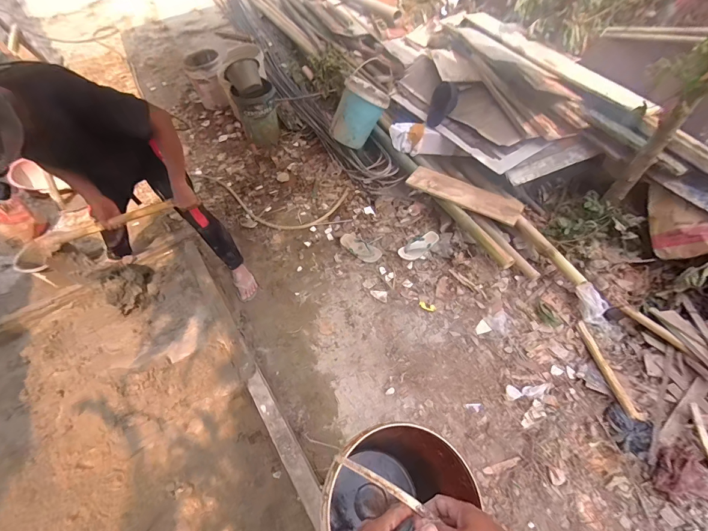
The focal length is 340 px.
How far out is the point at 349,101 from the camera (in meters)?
2.107

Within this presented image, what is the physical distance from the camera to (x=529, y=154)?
171.4 cm

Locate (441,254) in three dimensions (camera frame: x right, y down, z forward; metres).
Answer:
(0.474, -0.057, 1.830)

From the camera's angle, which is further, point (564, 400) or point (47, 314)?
point (47, 314)

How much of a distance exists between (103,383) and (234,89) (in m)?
1.940

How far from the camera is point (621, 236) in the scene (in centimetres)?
159.3

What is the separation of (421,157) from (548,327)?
1.190 meters

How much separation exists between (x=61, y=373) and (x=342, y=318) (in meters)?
1.287

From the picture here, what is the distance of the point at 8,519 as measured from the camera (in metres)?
1.171

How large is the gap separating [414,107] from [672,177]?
1390 mm

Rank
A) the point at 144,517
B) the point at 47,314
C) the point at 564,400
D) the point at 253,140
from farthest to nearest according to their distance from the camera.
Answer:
the point at 253,140
the point at 47,314
the point at 564,400
the point at 144,517

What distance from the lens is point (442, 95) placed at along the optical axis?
2012mm

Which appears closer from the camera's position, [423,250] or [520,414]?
[520,414]

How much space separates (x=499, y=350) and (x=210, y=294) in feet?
4.655

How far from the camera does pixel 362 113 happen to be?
2115 millimetres

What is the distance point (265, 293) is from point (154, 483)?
90.4 cm

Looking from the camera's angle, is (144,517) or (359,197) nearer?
(144,517)

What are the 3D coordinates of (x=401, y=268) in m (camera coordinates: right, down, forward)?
(0.257, 0.018, 1.816)

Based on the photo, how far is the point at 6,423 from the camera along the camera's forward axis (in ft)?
4.926

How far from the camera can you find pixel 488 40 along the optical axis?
1.978m

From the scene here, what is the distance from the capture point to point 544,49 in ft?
6.263

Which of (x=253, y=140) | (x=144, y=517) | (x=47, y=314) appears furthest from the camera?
(x=253, y=140)

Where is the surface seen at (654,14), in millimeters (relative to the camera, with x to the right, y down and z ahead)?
(1465, -1224, 1647)
